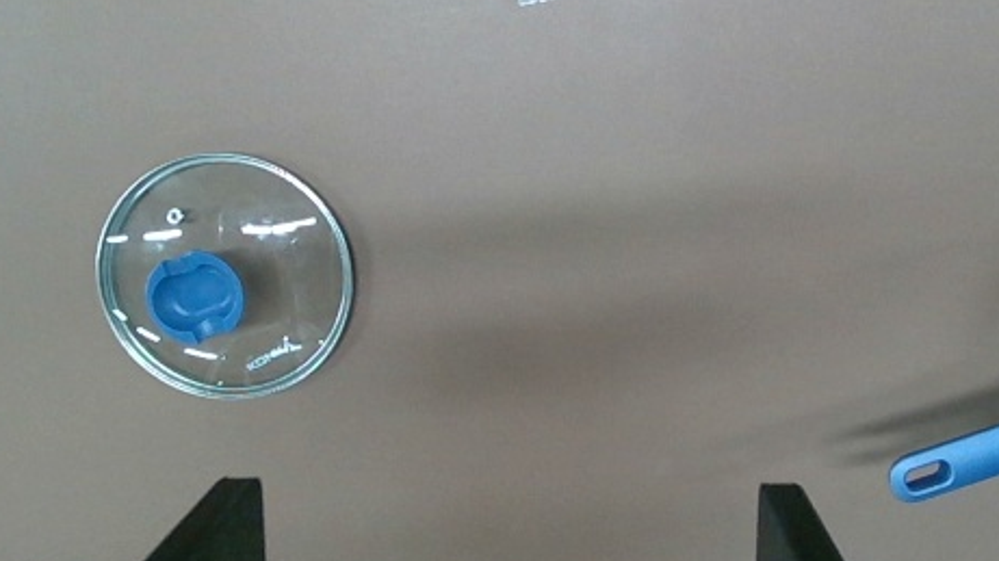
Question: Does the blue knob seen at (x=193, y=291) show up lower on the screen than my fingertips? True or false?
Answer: false

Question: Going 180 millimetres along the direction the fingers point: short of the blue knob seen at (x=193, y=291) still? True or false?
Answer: true

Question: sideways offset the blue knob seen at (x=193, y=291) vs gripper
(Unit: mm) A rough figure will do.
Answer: 222 to the left

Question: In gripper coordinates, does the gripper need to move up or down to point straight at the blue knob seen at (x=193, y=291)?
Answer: down

